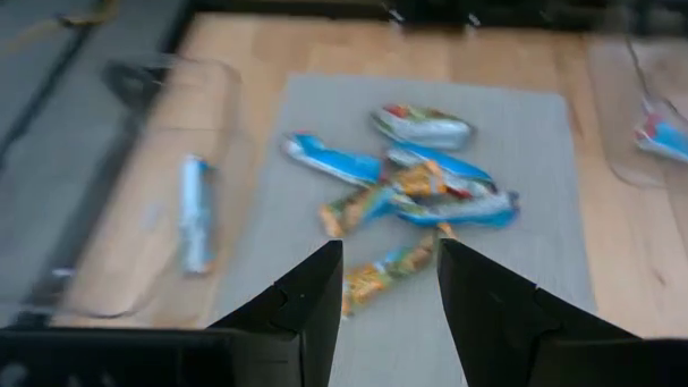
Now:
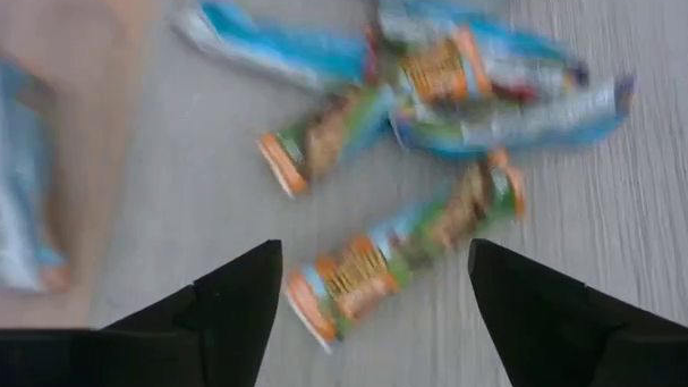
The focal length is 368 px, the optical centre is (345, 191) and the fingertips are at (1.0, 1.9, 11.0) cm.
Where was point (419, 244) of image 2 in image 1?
[398, 266]
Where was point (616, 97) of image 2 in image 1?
[509, 199]
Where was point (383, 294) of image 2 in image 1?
[377, 292]
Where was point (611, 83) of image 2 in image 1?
[507, 192]
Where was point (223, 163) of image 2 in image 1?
[299, 219]
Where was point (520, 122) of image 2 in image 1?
[457, 208]
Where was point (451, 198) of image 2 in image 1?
[416, 245]
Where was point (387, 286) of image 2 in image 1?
[379, 287]
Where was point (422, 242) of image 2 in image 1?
[399, 266]
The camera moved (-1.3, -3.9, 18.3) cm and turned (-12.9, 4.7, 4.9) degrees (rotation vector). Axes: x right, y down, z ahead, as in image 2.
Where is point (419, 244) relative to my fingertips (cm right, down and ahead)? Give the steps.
In image 1: (398, 266)
Lens distortion: small
Without the rotation = (398, 266) rotated by (12.9, -4.7, -4.9) degrees = (369, 179)
Disparity in y = 179 - 244 = -65 px
Pixels from centre = 179 - 191 = -12 px
Depth = (focal length * move down - pixels from centre * move ahead) / disparity = (368 * (-3.9) - (-12) * 18.3) / (-65) = (-1435.2 - (-219.6)) / (-65) = -1215.6 / (-65) = 18.7 cm
Right of the camera = (x - centre x) * depth / focal length = (419 - 345) * 18.7 / 368 = 3.8 cm
Down from the camera = (y - centre y) * depth / focal length = (244 - 191) * 18.7 / 368 = 2.7 cm
Offset = (right, down, depth) - fingertips = (3.8, 2.7, 18.7) - (1.0, 1.9, 11.0) = (2.8, 0.8, 7.7) cm
Between the fingers? no
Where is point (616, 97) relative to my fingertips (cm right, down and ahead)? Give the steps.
In image 1: (509, 199)
Lens distortion: small
Without the rotation = (509, 199) rotated by (12.9, -4.7, -4.9) degrees = (474, 103)
Disparity in x = 474 - 616 = -142 px
Pixels from centre = 474 - 345 = 129 px
Depth = (focal length * move right - pixels from centre * move ahead) / disparity = (368 * (-1.3) - 129 * 18.3) / (-142) = (-478.4 - 2360.7) / (-142) = -2839.1 / (-142) = 20.0 cm
Right of the camera ~ 14.9 cm
Down from the camera ~ -5.2 cm
Offset = (right, down, depth) - fingertips = (14.9, -5.2, 20.0) - (1.0, 1.9, 11.0) = (13.9, -7.1, 9.0) cm
Between the fingers? no
